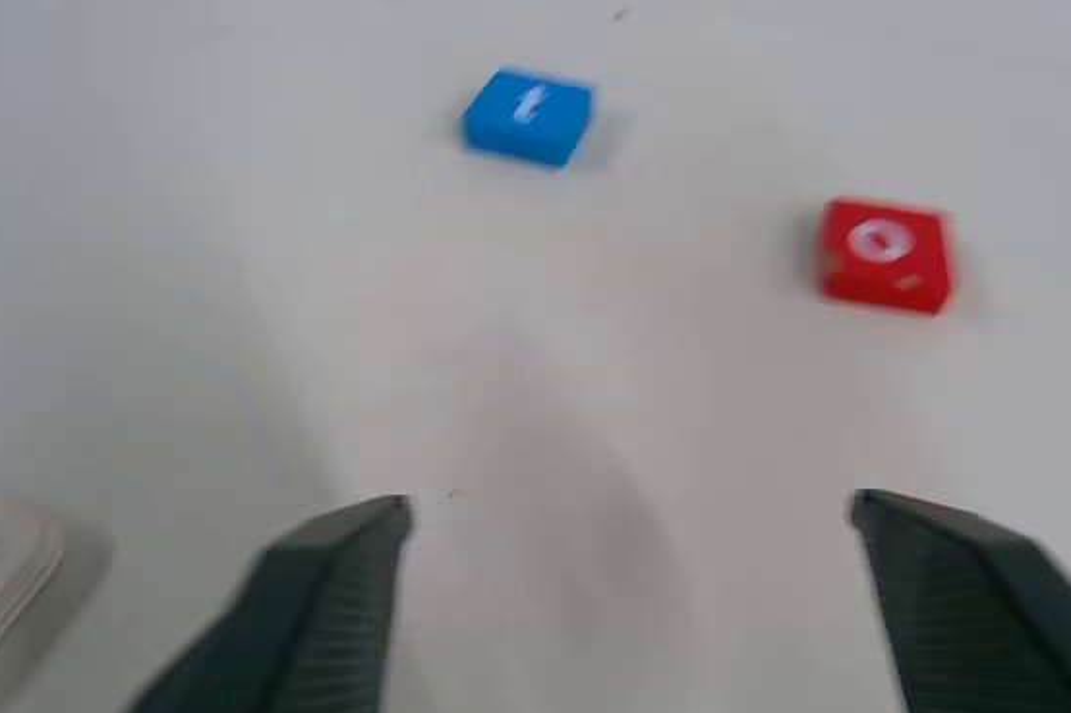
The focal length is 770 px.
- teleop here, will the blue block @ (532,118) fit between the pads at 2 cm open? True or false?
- False.
